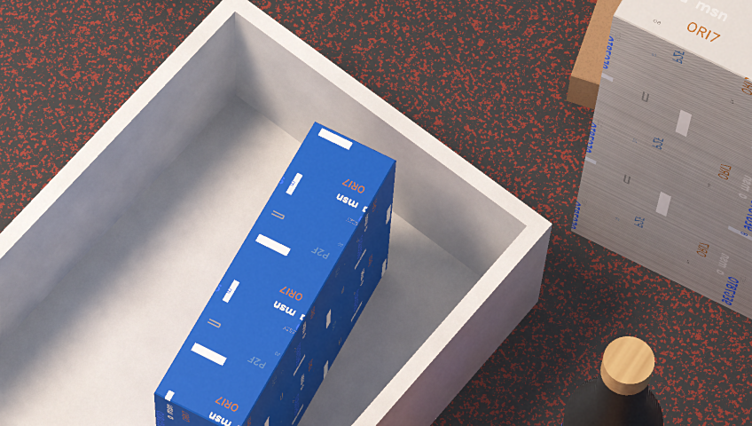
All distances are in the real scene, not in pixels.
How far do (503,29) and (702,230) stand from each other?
0.793 ft

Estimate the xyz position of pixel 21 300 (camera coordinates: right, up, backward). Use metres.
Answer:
(-0.228, -0.056, -2.274)

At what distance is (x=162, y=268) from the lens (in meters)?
2.321

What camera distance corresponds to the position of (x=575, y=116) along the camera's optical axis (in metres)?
2.382

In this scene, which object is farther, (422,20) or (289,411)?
(422,20)

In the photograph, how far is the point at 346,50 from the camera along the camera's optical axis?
94.41 inches

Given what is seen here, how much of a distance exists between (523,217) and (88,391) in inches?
12.08

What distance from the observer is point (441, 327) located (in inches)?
85.92

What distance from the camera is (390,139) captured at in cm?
225.7

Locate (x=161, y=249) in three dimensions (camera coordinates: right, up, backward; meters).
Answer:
(-0.141, -0.024, -2.327)

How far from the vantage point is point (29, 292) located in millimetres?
2277

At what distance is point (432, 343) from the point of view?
2.178 meters

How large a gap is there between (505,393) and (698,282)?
0.484ft

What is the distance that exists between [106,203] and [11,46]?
0.522 feet

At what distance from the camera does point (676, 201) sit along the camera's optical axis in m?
2.234

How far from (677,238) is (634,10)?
24.5 cm

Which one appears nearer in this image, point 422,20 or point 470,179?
point 470,179

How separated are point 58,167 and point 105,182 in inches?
3.73

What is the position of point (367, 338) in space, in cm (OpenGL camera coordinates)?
(-0.5, -8.2, -230.5)

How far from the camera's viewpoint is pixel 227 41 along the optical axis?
90.38 inches
